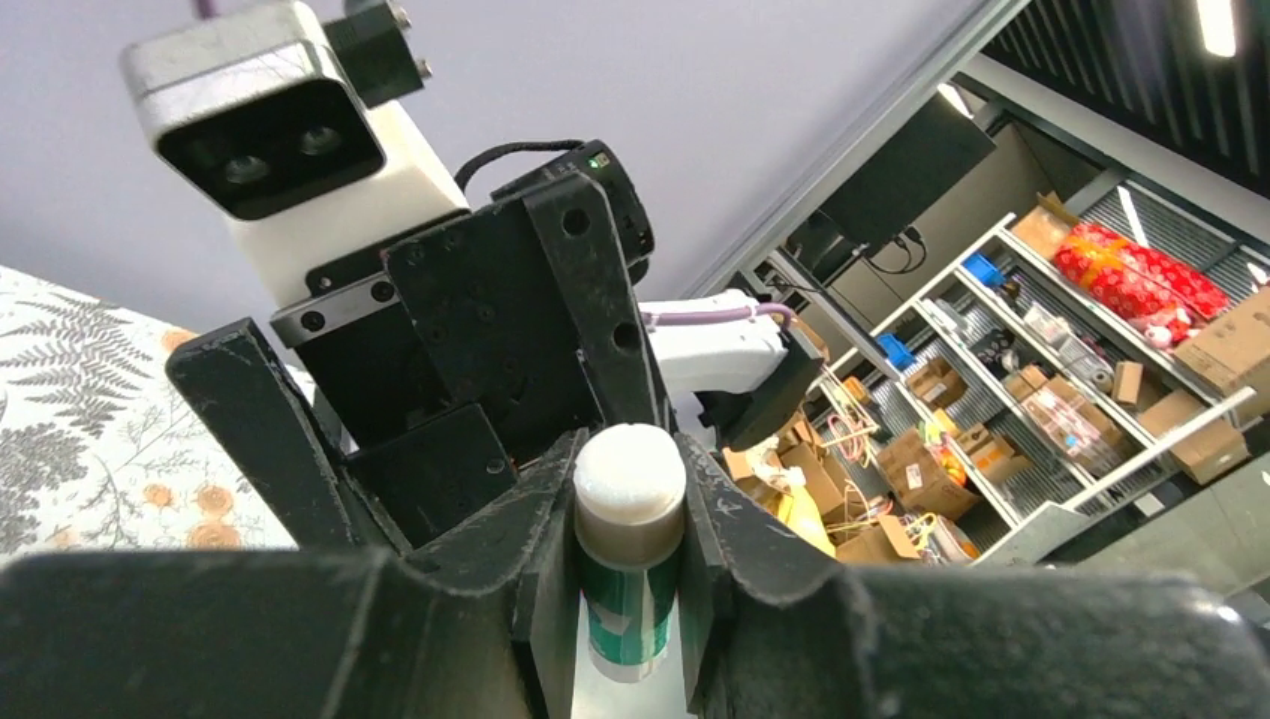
(1) What's the actual width across the glue stick?
Solution: 0.6 inches.
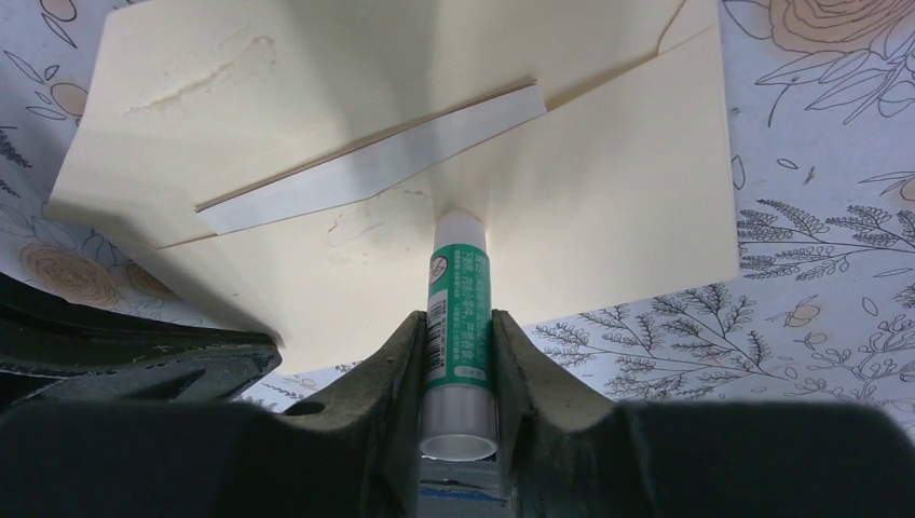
(2) What's the actual width across the white strip?
Solution: 0.6 inches.
